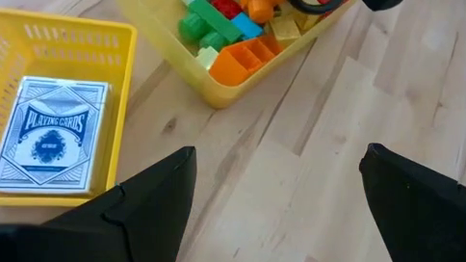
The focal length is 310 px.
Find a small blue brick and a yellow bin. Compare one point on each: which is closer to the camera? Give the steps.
Small blue brick: at (243, 22), depth ≈ 33.3 cm
Yellow bin: at (31, 43), depth ≈ 27.5 cm
Compare the depths: 27.5 < 33.3
Closer: yellow bin
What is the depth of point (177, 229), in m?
0.09
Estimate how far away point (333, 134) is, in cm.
34.3
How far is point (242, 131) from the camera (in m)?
0.32
